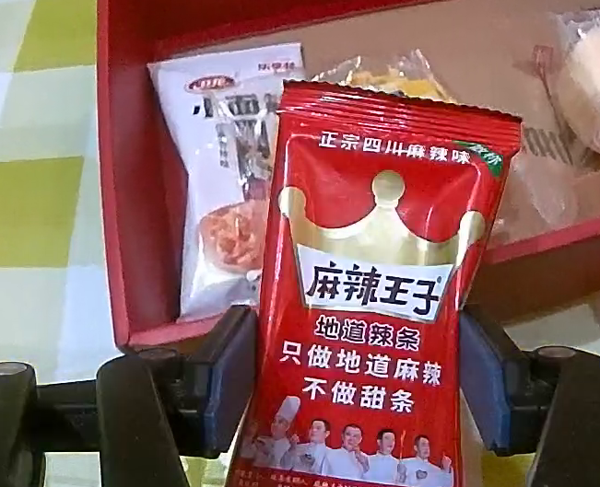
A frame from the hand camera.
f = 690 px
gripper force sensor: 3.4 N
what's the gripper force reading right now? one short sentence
The gripper force sensor reads 3.4 N.
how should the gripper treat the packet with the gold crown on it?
Grip gently, don't crush it
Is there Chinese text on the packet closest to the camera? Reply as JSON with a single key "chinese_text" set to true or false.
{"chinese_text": true}
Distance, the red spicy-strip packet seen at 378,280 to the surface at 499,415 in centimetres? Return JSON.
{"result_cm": 5.8}
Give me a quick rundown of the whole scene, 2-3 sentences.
A dark two-jaw gripper has a shiny snack packet between its fingers, in front of an open red-sided box. Inside the box are a white packet and some items in clear wrapping. It all sits on a checked green and white cloth.
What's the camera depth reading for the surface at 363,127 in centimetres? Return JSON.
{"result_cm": 16.6}
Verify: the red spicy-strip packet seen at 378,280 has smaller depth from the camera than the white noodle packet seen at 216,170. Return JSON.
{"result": true}
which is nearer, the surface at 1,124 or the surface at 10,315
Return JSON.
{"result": "surface at 10,315"}
